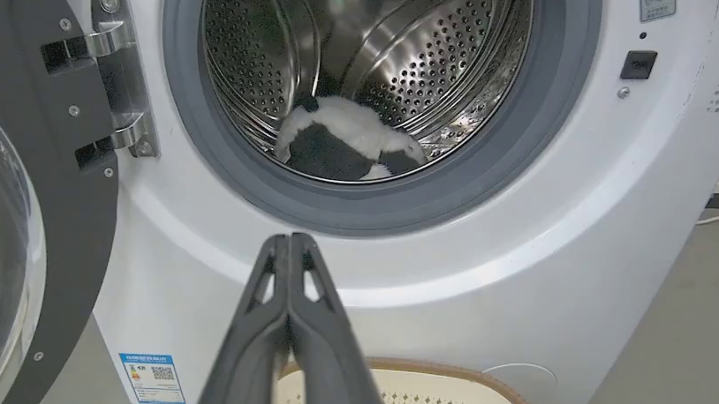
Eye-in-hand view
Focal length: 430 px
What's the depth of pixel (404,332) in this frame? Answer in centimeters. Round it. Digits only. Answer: 50
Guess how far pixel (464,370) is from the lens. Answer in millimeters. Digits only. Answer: 512
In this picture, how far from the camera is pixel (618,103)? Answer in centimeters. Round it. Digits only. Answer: 39
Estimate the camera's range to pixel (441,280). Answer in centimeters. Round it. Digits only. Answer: 48
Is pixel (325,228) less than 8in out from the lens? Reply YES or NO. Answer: NO.
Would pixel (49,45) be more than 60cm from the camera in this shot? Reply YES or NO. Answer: NO.
